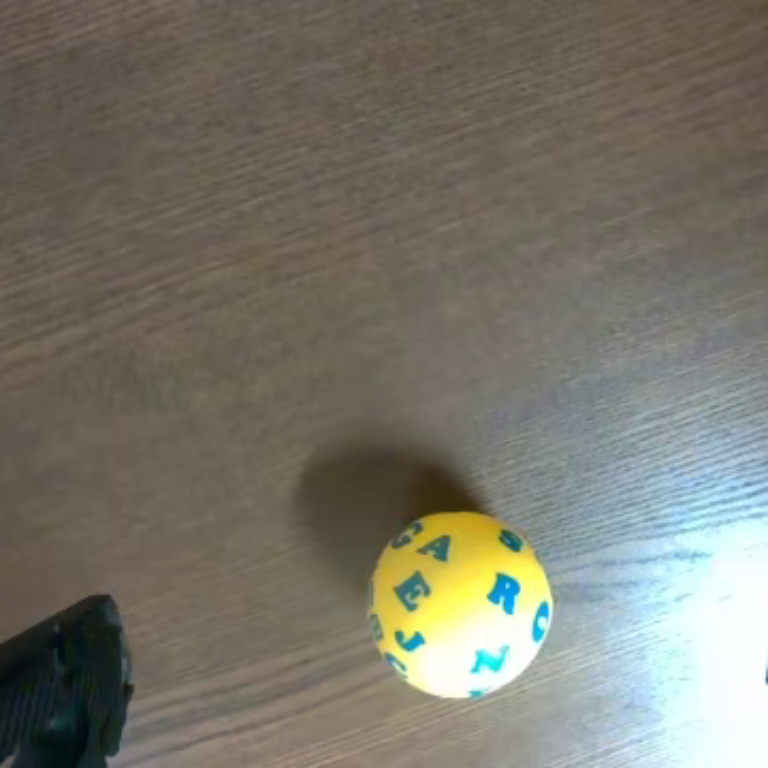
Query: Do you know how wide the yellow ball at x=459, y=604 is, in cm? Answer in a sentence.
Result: The span of the yellow ball at x=459, y=604 from edge to edge is 6.3 centimetres.
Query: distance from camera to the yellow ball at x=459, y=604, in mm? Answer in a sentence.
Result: Along the camera's viewing axis, the yellow ball at x=459, y=604 is 227 millimetres out.
